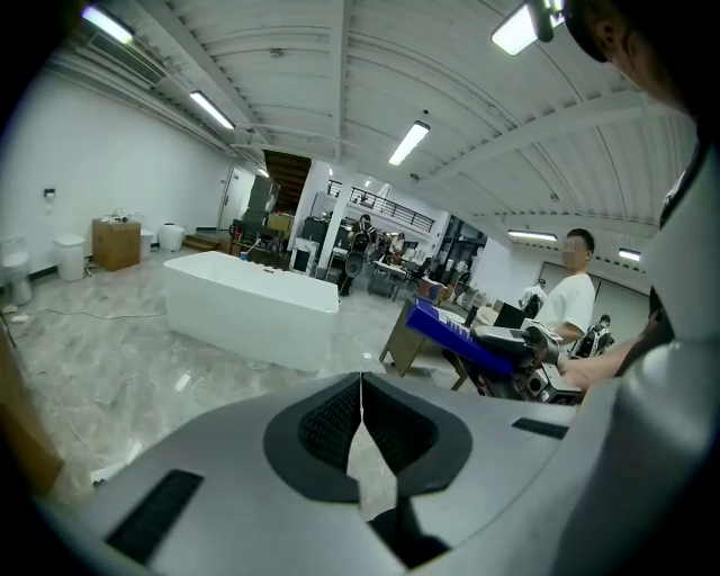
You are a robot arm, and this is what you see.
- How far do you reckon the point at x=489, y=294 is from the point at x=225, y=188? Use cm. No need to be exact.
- 886 cm
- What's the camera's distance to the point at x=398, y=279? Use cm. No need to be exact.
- 433 cm
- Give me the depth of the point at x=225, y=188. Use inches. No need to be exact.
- 150 in
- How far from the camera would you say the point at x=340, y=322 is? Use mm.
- 2248 mm
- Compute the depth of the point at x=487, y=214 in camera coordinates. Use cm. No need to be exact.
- 334 cm
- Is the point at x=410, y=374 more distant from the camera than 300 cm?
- no
